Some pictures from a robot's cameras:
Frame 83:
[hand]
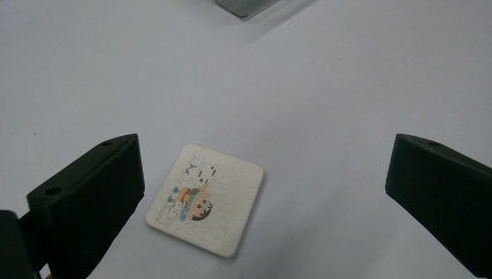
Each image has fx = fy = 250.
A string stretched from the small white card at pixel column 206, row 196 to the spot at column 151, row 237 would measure 3.9 cm.
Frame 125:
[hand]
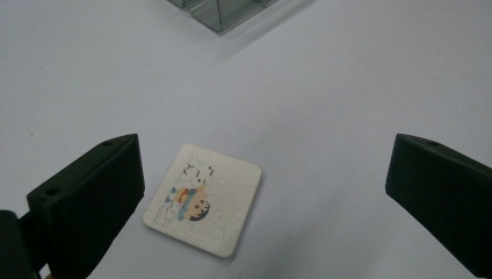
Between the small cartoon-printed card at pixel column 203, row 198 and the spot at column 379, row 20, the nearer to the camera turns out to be the small cartoon-printed card at pixel column 203, row 198.
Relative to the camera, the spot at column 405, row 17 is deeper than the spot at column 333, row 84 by 3.4 cm.
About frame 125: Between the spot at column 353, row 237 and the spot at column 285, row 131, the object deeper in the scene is the spot at column 285, row 131.
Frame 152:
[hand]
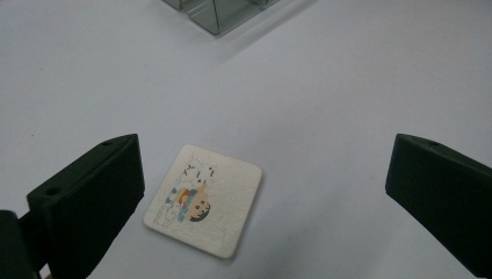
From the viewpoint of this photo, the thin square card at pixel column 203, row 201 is 15.1 cm away.
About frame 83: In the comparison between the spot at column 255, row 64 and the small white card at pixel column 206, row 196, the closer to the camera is the small white card at pixel column 206, row 196.
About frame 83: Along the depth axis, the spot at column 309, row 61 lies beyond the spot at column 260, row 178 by 5.6 cm.
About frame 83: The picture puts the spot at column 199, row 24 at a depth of 24.9 cm.
